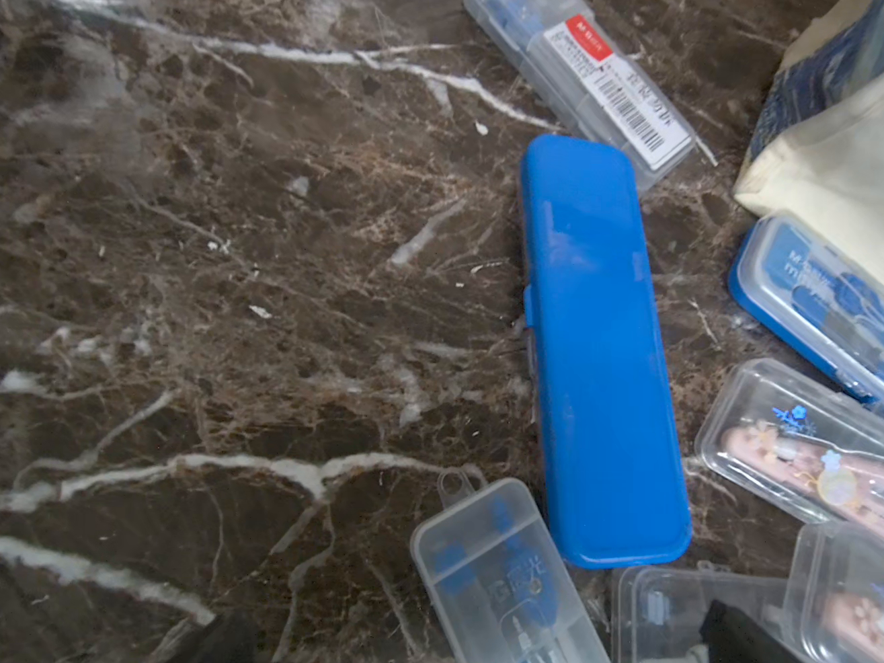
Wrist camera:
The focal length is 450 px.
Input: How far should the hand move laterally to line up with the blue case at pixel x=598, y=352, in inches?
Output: right: 1.8in
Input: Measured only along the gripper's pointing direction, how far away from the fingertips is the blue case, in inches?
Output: ~3.6in
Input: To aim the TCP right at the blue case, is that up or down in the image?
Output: up
